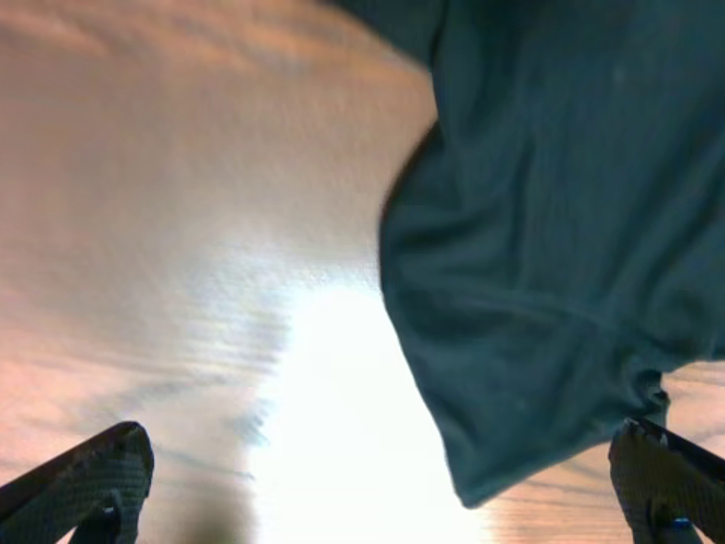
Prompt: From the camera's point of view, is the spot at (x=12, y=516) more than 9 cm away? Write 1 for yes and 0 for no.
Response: 0

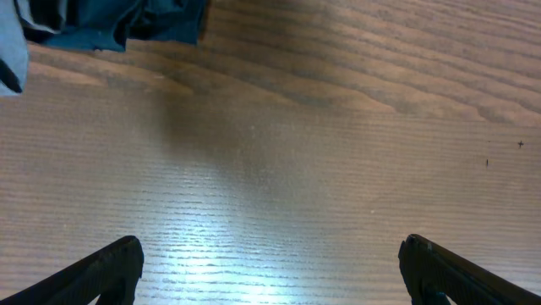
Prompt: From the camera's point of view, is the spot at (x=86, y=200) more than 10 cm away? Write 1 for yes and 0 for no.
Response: 1

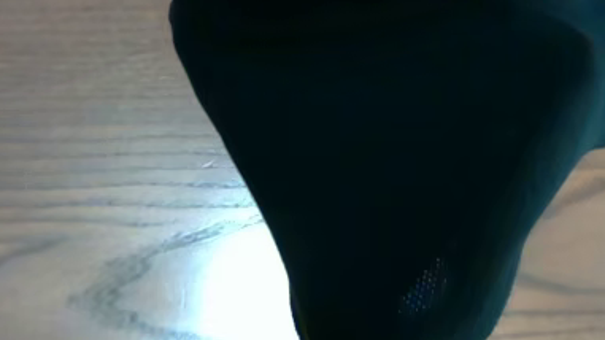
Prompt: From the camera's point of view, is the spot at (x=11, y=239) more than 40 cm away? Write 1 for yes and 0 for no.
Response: 0

